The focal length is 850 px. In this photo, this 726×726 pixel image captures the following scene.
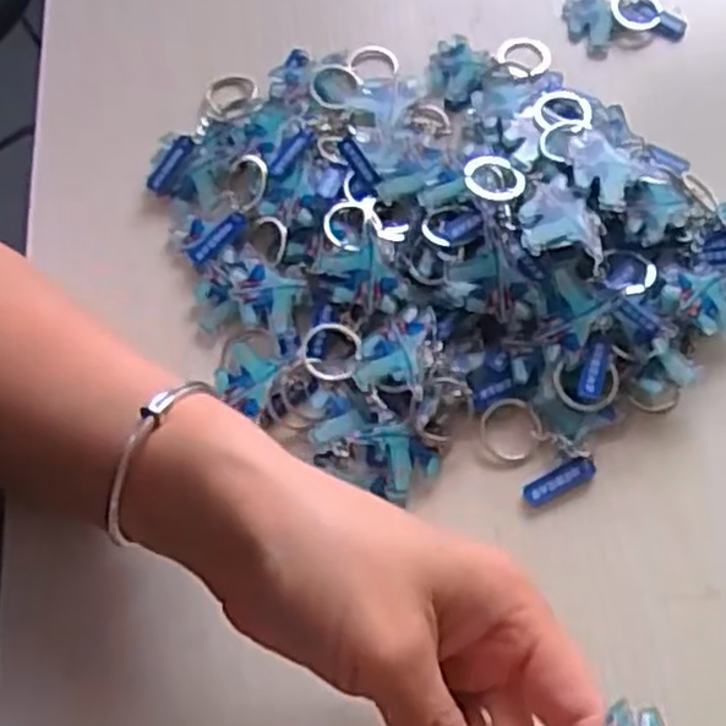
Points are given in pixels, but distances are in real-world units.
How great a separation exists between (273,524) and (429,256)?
5.83 inches

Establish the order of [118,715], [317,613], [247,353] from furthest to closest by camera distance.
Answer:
[247,353] > [118,715] > [317,613]

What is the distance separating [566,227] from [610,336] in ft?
0.153

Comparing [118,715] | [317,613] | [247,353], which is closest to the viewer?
[317,613]

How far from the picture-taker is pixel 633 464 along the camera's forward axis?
0.327 meters

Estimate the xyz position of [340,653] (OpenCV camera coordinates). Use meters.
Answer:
(-0.005, 0.075, 0.231)

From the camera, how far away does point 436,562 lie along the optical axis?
23.9cm

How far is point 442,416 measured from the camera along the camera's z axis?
0.338 m

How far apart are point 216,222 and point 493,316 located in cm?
13.4

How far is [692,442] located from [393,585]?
158 mm

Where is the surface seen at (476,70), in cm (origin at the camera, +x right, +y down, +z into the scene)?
(5.5, -14.1, 39.6)

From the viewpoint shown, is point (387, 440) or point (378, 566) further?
point (387, 440)

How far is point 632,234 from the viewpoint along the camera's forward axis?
1.112ft

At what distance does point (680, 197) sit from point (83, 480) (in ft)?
0.831

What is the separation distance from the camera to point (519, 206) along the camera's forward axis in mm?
337

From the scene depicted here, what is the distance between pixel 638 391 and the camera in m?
0.332

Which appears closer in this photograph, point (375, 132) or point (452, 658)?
point (452, 658)

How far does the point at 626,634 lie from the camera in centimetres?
30.5

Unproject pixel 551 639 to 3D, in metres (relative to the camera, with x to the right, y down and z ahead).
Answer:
(0.053, 0.077, 0.241)

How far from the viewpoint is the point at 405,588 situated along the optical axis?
232 mm

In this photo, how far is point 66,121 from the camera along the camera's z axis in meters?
0.994

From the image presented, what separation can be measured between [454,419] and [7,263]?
180 mm

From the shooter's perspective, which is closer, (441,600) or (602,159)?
(441,600)
